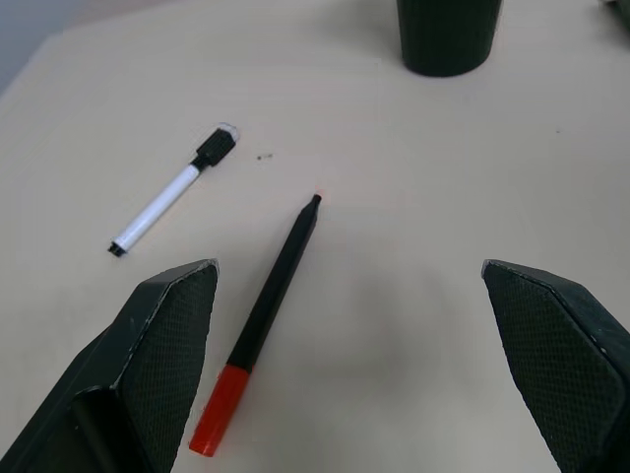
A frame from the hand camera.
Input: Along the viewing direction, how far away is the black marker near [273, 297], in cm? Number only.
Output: 17.7
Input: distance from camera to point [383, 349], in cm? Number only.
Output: 14.8
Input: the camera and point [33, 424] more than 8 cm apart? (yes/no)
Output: No.
